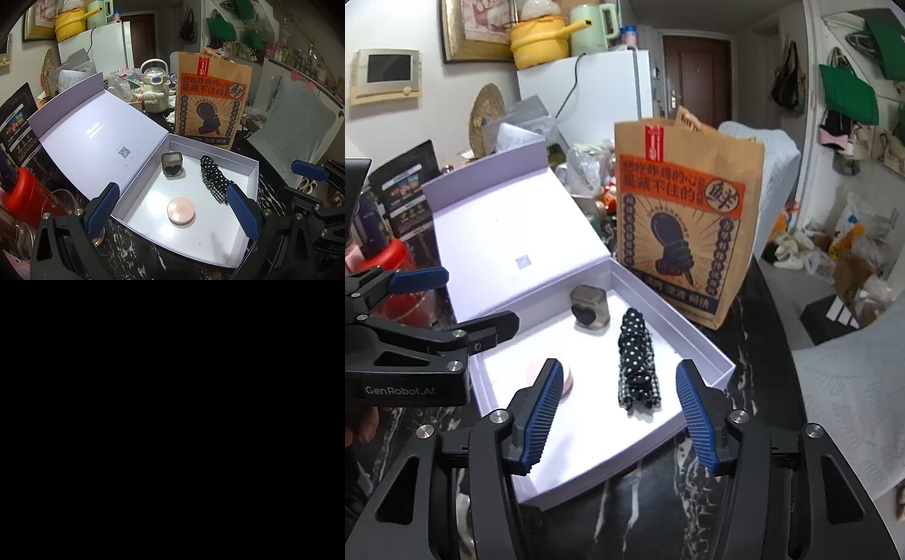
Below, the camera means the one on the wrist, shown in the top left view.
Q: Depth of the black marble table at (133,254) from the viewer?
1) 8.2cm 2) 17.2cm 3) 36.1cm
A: 2
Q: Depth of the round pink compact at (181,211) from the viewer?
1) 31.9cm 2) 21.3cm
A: 2
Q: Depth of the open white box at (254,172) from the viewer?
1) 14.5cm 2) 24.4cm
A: 2
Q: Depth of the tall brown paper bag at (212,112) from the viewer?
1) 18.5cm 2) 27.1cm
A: 2
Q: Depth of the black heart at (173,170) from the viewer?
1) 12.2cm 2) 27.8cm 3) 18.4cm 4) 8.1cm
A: 2
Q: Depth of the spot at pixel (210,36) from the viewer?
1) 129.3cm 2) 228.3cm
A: 1
